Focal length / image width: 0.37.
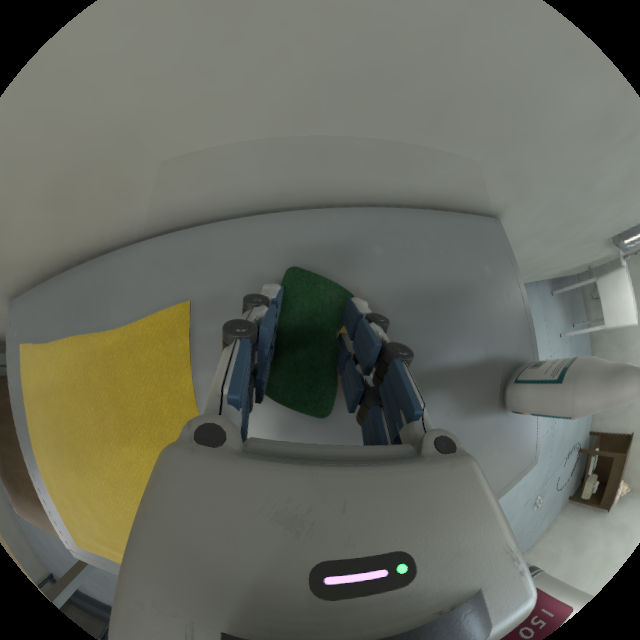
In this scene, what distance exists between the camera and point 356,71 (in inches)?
3.06

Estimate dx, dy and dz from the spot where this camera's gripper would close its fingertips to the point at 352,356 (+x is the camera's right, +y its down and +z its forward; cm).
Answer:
(2.7, 1.3, 0.1)

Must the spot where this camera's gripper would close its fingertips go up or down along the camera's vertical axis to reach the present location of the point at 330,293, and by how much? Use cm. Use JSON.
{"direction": "up", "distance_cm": 2.9}

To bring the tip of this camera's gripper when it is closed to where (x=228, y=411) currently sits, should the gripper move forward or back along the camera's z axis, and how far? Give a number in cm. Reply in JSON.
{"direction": "back", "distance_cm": 8.9}

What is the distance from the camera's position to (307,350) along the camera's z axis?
0.518ft

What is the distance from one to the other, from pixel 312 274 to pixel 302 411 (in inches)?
3.83

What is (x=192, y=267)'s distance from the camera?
18.6 cm

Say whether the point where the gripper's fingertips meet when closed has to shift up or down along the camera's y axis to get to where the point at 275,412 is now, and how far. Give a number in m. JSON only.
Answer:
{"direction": "down", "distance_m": 0.065}

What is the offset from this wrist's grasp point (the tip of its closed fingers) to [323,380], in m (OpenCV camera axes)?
(0.008, 0.031, 0.007)

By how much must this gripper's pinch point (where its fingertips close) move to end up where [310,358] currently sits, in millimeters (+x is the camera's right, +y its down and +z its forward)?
(-1, 16, 9)

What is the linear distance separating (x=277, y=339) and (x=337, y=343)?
0.041 meters

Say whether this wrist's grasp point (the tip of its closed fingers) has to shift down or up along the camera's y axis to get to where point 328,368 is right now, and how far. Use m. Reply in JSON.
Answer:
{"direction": "down", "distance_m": 0.023}

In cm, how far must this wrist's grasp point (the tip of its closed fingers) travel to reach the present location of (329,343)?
1.8

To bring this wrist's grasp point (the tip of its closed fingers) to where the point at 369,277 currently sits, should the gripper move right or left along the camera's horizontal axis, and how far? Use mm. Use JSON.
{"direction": "right", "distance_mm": 52}

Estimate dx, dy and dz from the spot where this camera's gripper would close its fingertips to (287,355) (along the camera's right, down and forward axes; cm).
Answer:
(-1.6, 1.3, 0.6)

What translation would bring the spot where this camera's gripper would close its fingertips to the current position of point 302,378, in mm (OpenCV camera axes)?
(-6, 29, 6)

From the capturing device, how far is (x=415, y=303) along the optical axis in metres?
0.217

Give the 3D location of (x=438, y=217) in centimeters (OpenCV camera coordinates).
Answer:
(14.6, -12.6, 24.5)

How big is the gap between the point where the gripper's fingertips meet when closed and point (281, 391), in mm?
42

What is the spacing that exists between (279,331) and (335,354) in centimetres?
4.1
